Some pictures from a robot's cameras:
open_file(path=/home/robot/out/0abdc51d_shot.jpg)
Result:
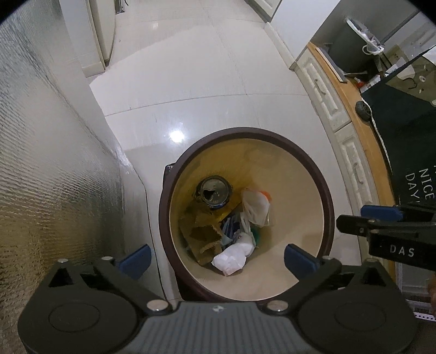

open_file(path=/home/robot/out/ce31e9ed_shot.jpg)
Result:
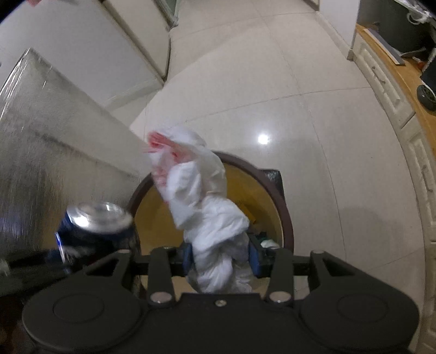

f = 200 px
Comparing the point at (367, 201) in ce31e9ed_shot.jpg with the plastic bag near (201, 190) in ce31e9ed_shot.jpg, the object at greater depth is the point at (367, 201) in ce31e9ed_shot.jpg.
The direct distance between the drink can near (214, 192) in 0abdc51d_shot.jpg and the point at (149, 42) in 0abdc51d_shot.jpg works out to 107.6 cm.
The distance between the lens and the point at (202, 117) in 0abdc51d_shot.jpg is 83.2 cm.
